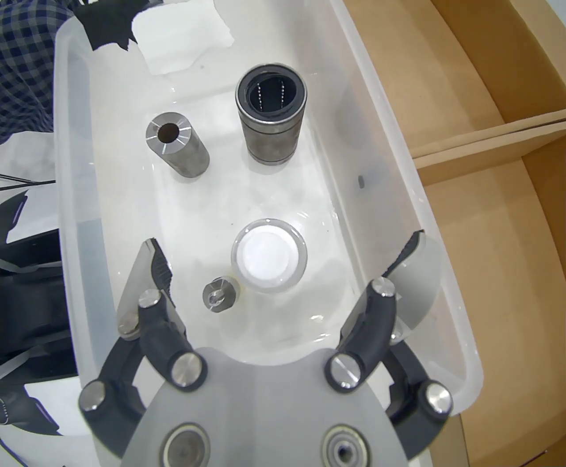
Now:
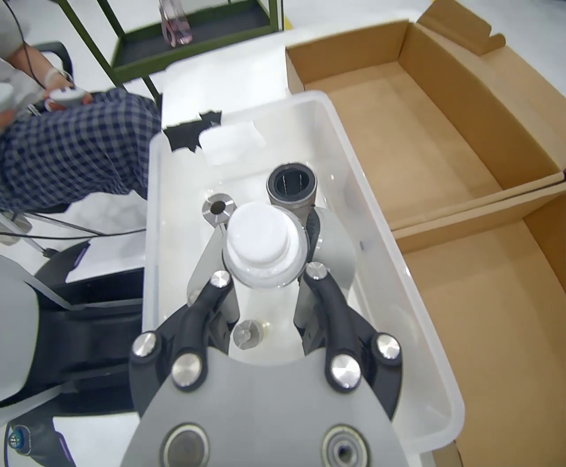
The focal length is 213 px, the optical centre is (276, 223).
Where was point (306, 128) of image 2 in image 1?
[288, 20]
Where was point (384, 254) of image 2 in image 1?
[398, 190]
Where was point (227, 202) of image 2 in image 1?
[182, 128]
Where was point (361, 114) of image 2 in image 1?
[356, 16]
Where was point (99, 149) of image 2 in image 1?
[9, 68]
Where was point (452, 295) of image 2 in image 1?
[446, 238]
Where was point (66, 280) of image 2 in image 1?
[7, 241]
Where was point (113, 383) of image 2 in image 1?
hidden
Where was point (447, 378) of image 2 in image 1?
[465, 335]
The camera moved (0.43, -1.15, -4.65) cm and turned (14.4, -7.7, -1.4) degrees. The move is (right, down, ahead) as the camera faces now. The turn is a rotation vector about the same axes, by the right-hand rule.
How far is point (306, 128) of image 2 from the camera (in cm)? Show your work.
Same point in image 1: (288, 20)
Lens distortion: too large to triangulate
Estimated depth ≈ 25.3 cm
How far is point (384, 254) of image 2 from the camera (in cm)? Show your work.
Same point in image 1: (398, 190)
Lens distortion: small
Without the rotation = (398, 190) rotated by (-14.4, 7.7, 1.4) degrees = (439, 247)
Parallax in x = 439 − 384 = 55 px
Pixels from centre = 439 − 276 = 163 px
Depth = (focal length × move right − pixels from centre × move ahead) ÷ parallax = (213 × 0.43 − 163 × (-4.65)) ÷ 55 = (91.59 − (-757.95)) ÷ 55 = 849.54 ÷ 55 = 15.4 cm
